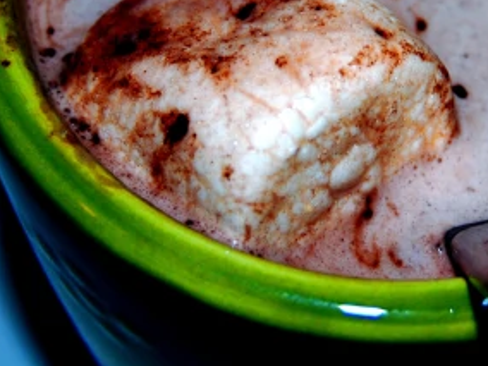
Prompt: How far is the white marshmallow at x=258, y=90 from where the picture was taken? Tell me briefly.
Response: About 0.175m.

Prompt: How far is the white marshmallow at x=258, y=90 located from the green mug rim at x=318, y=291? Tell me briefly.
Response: The distance is about 0.022m.

